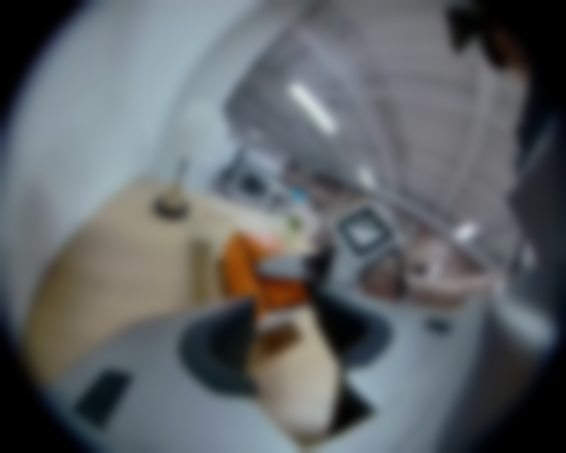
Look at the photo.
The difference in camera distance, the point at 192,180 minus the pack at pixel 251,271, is 4 ft.
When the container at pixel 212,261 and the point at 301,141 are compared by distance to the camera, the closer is the container at pixel 212,261.
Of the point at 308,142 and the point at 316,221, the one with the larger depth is the point at 308,142.
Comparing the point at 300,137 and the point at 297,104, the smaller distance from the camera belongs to the point at 297,104.
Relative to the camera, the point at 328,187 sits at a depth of 17 ft.
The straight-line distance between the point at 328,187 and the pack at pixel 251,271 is 19 ft.
